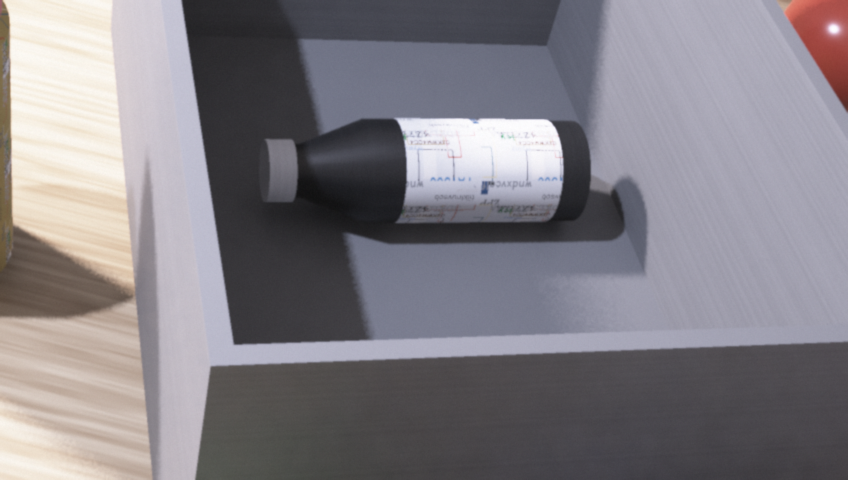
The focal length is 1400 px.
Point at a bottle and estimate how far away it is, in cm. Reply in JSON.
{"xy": [435, 170], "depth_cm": 66.7}
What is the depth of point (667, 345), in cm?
43.8
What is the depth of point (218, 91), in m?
0.74
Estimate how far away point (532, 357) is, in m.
0.43
